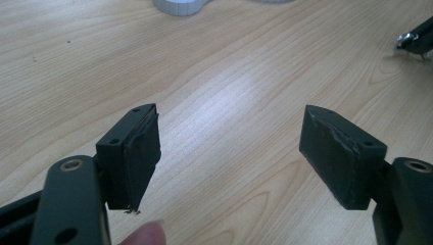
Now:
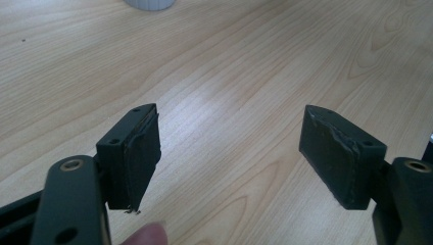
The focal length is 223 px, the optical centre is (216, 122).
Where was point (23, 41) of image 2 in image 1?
[69, 42]
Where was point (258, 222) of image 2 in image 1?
[279, 217]
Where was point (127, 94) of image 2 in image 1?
[158, 92]
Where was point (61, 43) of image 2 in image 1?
[100, 44]
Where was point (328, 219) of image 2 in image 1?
[347, 219]
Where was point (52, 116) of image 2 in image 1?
[92, 110]
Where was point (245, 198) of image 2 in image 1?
[267, 194]
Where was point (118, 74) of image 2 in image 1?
[151, 73]
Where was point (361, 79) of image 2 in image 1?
[382, 84]
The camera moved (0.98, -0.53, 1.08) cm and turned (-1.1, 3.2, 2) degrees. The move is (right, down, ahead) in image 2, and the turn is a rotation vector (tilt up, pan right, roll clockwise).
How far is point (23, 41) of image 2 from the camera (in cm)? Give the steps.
Match in image 1: (69, 42)
Lens distortion: small
With the camera's turn undone = (69, 42) rotated by (1.1, -3.2, -2) degrees = (46, 39)
Disparity in x = 46 - 23 = 23 px
Pixels from centre = 46 - 216 = -170 px
Depth = (focal length * move right - pixels from centre * move ahead) / disparity = (223 * 0.98 - (-170) * 1.08) / 23 = (218.54 - (-183.6)) / 23 = 402.14 / 23 = 17.5 cm
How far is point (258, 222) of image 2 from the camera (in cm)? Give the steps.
Match in image 1: (279, 217)
Lens distortion: small
With the camera's turn undone = (279, 217) rotated by (1.1, -3.2, -2) degrees = (268, 209)
Disparity in y = 209 - 222 = -13 px
Pixels from centre = 209 - 122 = 87 px
Depth = (focal length * move down - pixels from centre * move ahead) / disparity = (223 * (-0.53) - 87 * 1.08) / (-13) = (-118.19 - 93.96) / (-13) = -212.15 / (-13) = 16.3 cm
